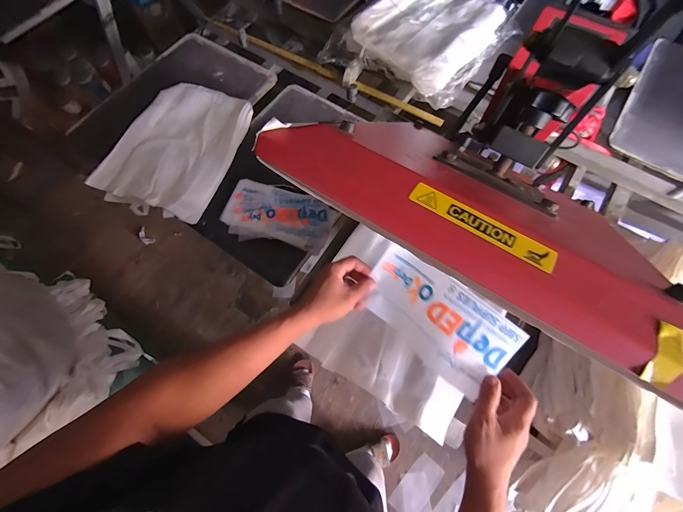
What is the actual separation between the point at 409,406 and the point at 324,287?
0.835 feet

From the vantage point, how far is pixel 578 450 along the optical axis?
49.0 centimetres

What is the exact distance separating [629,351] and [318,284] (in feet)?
1.083

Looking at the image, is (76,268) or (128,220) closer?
(76,268)

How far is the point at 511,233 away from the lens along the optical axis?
21.3cm

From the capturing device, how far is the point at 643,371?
0.597 feet

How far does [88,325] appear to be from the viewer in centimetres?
105.7

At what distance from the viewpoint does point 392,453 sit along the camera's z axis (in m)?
1.250

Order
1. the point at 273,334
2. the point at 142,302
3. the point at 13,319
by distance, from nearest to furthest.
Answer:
the point at 273,334 < the point at 13,319 < the point at 142,302

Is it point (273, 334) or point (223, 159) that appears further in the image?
point (223, 159)

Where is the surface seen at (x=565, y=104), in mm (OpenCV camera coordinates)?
(216, -146, 282)

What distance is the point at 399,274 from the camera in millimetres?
466

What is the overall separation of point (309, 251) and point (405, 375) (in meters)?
0.374

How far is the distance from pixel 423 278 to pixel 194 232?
1520 mm

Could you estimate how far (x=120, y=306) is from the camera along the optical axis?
1.467m

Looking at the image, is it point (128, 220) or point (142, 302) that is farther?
point (128, 220)

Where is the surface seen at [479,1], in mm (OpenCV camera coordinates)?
(459, -848, 977)

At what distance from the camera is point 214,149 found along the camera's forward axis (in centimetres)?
87.4

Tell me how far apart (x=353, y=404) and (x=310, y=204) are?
101.7cm

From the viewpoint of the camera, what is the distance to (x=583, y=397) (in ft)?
1.623

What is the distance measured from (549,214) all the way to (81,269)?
1.992m

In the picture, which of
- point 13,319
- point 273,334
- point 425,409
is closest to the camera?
point 273,334

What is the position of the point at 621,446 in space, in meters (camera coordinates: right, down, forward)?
(0.411, 0.280, 0.430)
